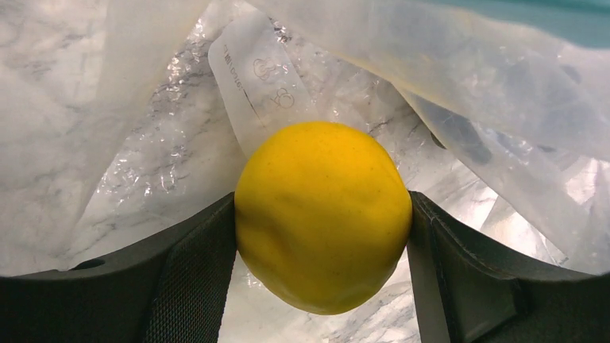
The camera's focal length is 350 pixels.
(1) The yellow plastic fruit is how far from the camera? No need to be exact.
Solution: ~0.11 metres.
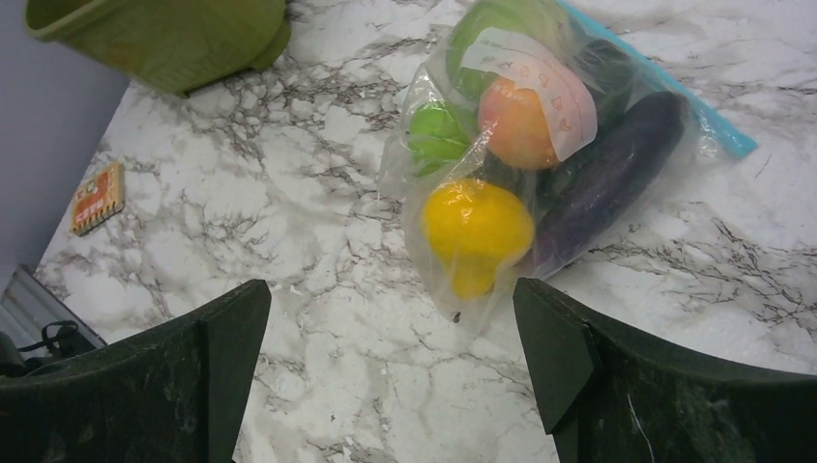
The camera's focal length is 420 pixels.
(2) The blue strip is how far from the camera? No need to be exact.
Solution: ~0.30 metres.
